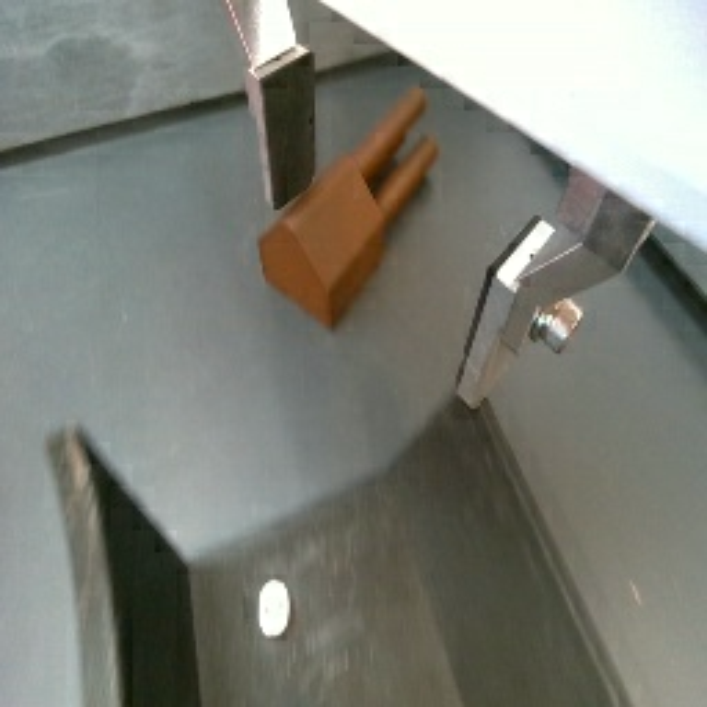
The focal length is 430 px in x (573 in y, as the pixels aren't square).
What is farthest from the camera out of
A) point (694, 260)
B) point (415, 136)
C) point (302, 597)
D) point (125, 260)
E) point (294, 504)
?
point (415, 136)

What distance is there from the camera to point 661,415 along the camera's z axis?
167mm

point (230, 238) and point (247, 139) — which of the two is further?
point (247, 139)

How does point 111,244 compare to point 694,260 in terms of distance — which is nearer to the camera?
point 694,260

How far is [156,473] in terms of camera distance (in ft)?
0.53

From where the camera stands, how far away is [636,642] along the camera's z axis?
5.20 inches

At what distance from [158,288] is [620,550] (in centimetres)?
20.4

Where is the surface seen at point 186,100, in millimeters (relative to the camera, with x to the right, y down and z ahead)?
(-96, -116, 259)

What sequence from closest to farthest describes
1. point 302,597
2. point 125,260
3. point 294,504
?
point 302,597 < point 294,504 < point 125,260

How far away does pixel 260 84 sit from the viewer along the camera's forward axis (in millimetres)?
128

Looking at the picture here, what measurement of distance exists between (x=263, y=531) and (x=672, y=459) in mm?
150

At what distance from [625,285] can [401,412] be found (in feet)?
0.39

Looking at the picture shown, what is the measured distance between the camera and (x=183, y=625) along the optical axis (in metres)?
0.12

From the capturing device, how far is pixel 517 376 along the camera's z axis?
17.7 centimetres

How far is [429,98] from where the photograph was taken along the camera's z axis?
0.886 feet

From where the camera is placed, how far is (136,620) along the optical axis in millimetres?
92

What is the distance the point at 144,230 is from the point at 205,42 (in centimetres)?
10.0

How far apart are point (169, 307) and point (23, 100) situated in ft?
0.47

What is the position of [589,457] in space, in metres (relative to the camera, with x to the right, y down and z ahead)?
(0.091, 0.028, 0.160)

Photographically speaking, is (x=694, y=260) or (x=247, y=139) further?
(x=247, y=139)

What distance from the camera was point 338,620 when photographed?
0.430ft

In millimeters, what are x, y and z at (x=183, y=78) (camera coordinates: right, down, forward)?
(-97, -125, 256)

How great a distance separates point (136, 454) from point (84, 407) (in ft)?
0.10
